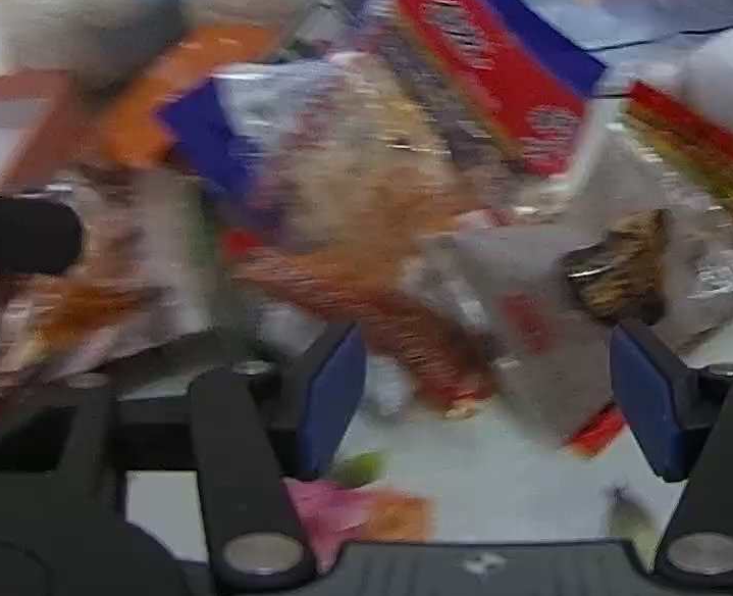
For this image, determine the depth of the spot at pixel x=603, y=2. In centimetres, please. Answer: 32.8 cm
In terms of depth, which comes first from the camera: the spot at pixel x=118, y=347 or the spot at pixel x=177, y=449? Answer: The spot at pixel x=177, y=449
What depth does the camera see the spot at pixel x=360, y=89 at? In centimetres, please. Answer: 25.3 cm
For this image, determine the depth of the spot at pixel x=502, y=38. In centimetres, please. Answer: 30.1 cm
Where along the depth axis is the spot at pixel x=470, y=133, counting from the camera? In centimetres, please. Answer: 28.0 cm
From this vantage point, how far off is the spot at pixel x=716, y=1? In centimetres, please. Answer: 30.2 cm
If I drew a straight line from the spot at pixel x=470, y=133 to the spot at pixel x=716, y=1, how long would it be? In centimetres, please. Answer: 14.2 cm
